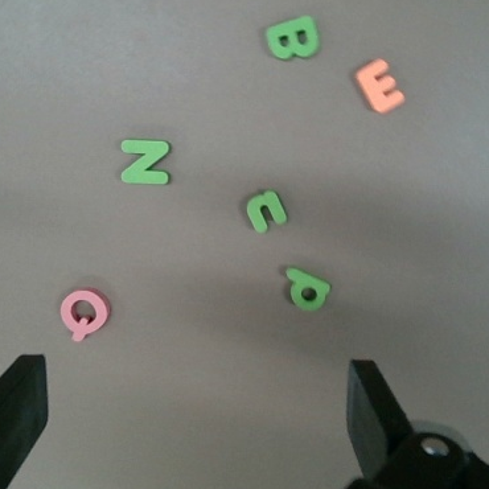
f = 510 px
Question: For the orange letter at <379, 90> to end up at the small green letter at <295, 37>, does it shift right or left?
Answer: left

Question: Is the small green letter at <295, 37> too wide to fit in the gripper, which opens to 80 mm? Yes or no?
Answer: no

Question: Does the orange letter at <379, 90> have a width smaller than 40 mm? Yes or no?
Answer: yes

